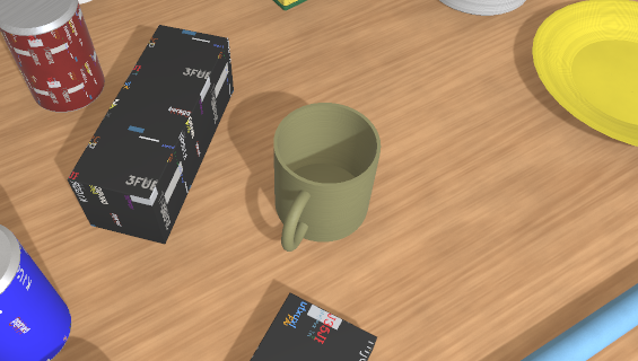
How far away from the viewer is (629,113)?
2.055 feet

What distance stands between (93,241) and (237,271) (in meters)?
0.131

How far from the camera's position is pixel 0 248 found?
37.3cm

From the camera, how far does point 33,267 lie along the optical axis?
0.398m

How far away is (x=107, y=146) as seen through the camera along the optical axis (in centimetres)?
48.4

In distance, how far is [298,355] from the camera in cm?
44.1

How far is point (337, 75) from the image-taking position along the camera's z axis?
645 millimetres

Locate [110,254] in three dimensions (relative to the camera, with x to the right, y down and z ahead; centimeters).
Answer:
(-18.1, 6.4, 50.9)

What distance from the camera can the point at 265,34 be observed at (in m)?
0.676

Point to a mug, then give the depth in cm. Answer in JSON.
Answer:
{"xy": [324, 158], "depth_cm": 56.5}

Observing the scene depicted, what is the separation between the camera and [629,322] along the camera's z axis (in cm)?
47.5

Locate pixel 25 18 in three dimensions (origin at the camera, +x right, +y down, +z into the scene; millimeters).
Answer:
(-260, -143, 514)

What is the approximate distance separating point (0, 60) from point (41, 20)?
16.0cm

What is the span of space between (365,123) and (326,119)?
3.8cm

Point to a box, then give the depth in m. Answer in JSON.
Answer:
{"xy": [155, 134], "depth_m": 0.493}

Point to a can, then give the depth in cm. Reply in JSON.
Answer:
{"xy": [51, 44], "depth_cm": 52.3}
